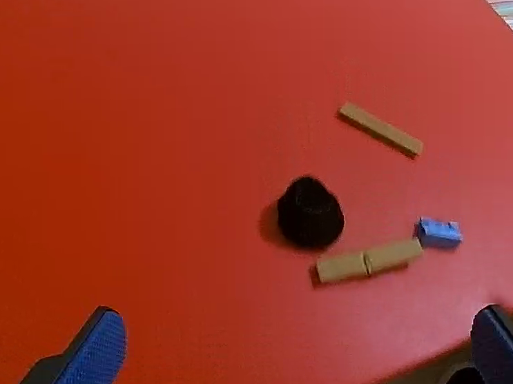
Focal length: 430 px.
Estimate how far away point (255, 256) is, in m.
0.222
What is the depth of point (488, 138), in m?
0.297
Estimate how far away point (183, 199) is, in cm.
23.0
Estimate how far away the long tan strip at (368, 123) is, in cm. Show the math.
Physical span ~ 6.1 cm
Edges: (340, 108), (421, 152)
Apparent span = sqrt((421 - 340)**2 + (152 - 108)**2) = 92 px
Depth = focal length * physical span / apparent span = 430 * 6.1 / 92 = 28.5 cm
